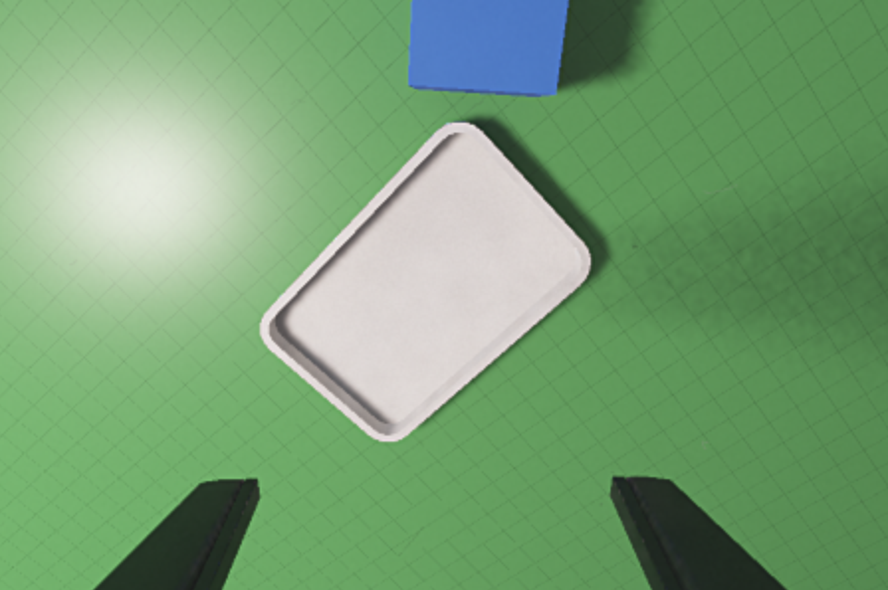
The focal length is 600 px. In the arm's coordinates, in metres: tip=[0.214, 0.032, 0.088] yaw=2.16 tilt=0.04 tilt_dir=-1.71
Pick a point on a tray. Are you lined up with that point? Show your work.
Tray: at (427, 286)
Spot straight below the gripper: (441, 296)
Gap right in the picture ≈ -0.005 m
Gap up in the picture ≈ 0.003 m
Picture right, in the arm's axes = (cos(yaw), sin(yaw)) = (cos(2.16), sin(2.16)) = (-0.556, 0.831)
Picture up, in the arm's axes = (-sin(yaw), cos(yaw)) = (-0.831, -0.556)
Move = gap right × picture right + gap up × picture up = -0.005 × (-0.556, 0.831) + 0.003 × (-0.831, -0.556) = (0.000, -0.006) m
New position = tip + move = (0.214, 0.032) + (0.000, -0.006) = (0.214, 0.026) m
Distance to move = √(0.000² + (-0.006)²) = 0.006 m
Lined up (within 0.02 m)? 0.006 < 0.02, so yes
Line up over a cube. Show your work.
Cube: at (488, 32)
Spot straight below the gripper: (441, 296)
Gap right in the picture ≈ 0.013 m
Gap up in the picture ≈ 0.082 m
Picture right, in the arm's axes = (cos(yaw), sin(yaw)) = (cos(2.16), sin(2.16)) = (-0.556, 0.831)
Picture up, in the arm's axes = (-sin(yaw), cos(yaw)) = (-0.831, -0.556)
Move = gap right × picture right + gap up × picture up = 0.013 × (-0.556, 0.831) + 0.082 × (-0.831, -0.556) = (-0.075, -0.035) m
New position = tip + move = (0.214, 0.032) + (-0.075, -0.035) = (0.139, -0.003) m
Distance to move = √((-0.075)² + (-0.035)²) = 0.083 m
Lined up before moving (within 0.02 m)? 0.083 ≥ 0.02, so no
